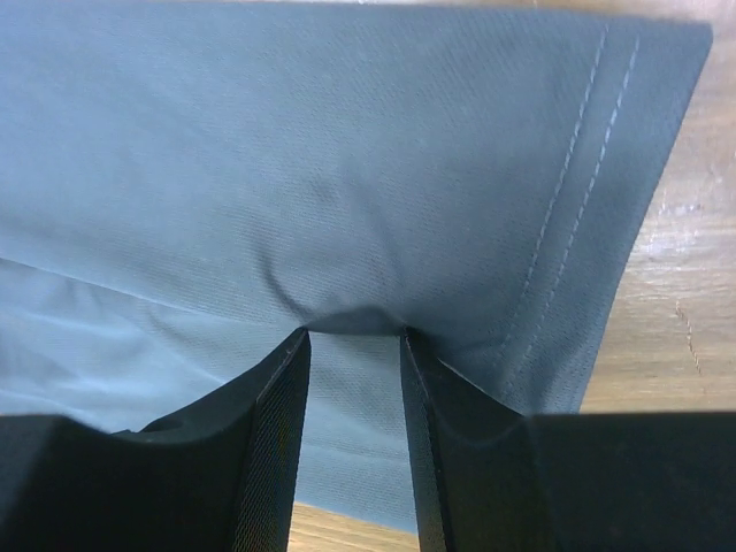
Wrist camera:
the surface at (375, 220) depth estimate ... 0.14 meters
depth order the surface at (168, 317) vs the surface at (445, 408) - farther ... the surface at (168, 317)
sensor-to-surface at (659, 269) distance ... 0.12 meters
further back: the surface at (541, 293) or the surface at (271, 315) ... the surface at (271, 315)
